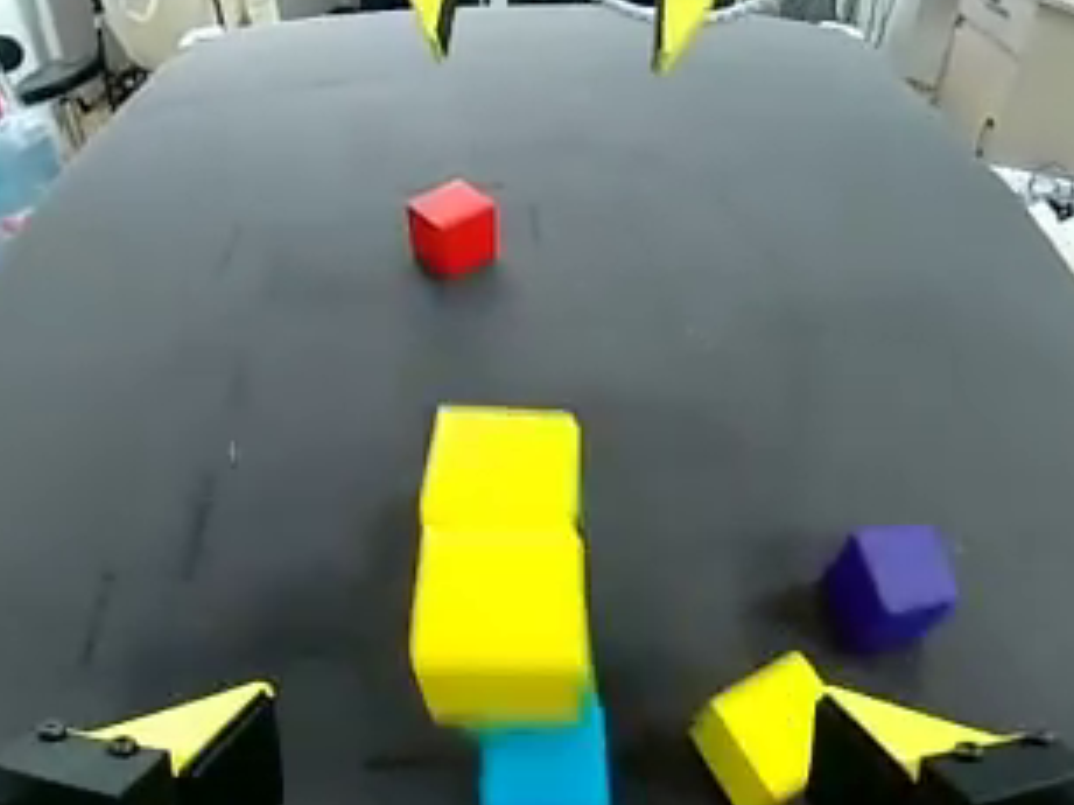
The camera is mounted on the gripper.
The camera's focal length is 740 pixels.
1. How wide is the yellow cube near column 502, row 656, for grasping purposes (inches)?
1.2 inches.
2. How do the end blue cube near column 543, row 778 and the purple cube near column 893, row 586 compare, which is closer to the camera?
The end blue cube.
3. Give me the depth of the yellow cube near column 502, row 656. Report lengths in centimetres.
12.6 centimetres.
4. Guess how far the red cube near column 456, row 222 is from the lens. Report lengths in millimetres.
322 millimetres.
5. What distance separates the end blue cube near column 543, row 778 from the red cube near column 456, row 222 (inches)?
9.5 inches.
